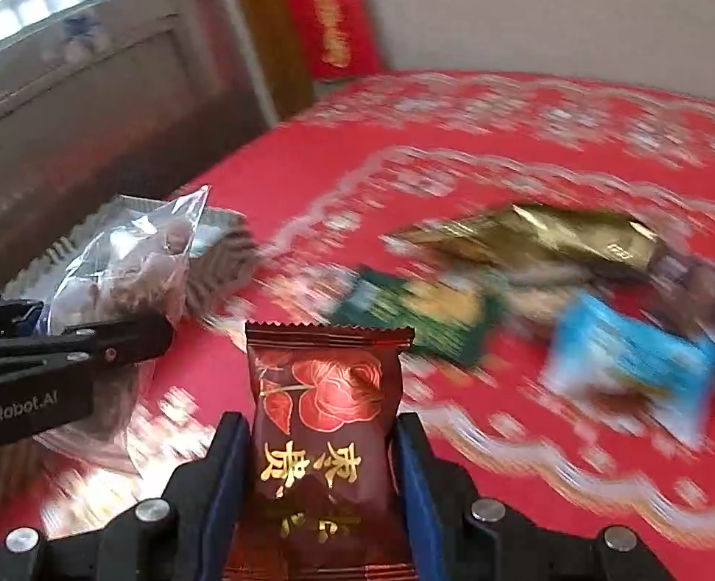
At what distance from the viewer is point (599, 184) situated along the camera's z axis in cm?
33.7

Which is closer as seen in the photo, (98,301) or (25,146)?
(98,301)

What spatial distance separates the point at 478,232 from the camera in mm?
275

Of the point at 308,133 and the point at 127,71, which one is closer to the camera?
the point at 308,133

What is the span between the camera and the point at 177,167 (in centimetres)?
73.4

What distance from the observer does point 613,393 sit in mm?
197

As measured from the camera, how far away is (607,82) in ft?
1.733

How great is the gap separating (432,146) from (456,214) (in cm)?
13.9

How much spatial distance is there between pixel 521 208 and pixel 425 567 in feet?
0.774

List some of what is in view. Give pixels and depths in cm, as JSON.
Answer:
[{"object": "glossy dark-red foil packet", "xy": [326, 451], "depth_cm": 10.4}]

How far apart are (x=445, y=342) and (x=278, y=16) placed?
774 millimetres

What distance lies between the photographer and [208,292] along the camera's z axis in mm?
327

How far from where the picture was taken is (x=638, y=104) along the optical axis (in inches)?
17.79

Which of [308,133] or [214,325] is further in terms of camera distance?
[308,133]

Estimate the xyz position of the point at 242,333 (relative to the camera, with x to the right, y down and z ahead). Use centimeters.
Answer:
(-7.5, 2.9, 29.1)

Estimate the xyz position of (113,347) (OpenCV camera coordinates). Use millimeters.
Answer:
(-93, 21, 155)

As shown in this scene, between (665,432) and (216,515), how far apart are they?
20.2 cm

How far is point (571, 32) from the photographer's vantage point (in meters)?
0.520
